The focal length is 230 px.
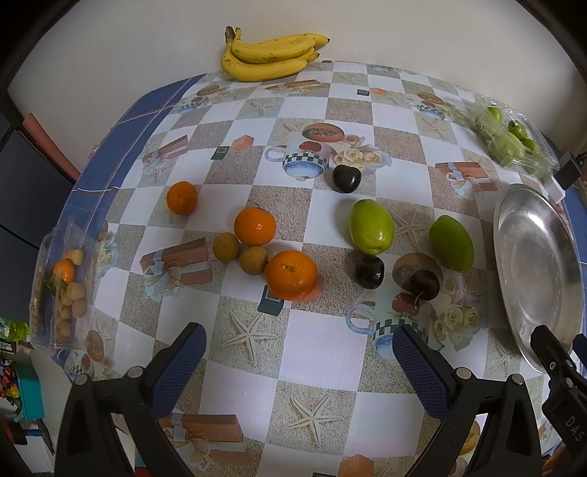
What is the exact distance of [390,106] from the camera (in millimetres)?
263

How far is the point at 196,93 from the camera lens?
0.345 meters

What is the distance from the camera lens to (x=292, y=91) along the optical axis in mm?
295

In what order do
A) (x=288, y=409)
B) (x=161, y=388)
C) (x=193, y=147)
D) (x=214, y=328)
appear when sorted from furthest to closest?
1. (x=193, y=147)
2. (x=214, y=328)
3. (x=288, y=409)
4. (x=161, y=388)

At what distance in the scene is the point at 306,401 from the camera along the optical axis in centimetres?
15.8

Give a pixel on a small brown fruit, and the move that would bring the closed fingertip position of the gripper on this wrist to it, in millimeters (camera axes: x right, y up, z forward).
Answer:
[252, 259], offset (-37, 33, 54)

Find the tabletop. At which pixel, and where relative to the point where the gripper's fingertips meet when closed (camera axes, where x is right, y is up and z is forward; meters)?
[323, 360], offset (0.021, -0.048, 0.038)

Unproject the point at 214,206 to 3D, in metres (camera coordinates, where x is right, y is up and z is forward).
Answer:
(-0.092, 0.057, 0.232)

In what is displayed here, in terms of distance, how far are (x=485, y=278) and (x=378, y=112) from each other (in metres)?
0.259

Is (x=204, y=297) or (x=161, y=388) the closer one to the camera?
(x=161, y=388)

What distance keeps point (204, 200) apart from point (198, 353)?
19.0 cm

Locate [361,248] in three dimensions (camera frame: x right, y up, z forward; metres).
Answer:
(0.052, 0.008, 0.177)

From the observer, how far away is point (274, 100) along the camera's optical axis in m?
0.289

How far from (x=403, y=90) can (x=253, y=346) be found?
0.446 meters

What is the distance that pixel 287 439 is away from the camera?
0.478ft

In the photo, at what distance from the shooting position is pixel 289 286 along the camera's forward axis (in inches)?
6.44

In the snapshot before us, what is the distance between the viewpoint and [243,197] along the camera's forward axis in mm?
231

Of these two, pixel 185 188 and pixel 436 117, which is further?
pixel 436 117

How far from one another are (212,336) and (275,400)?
0.079 meters
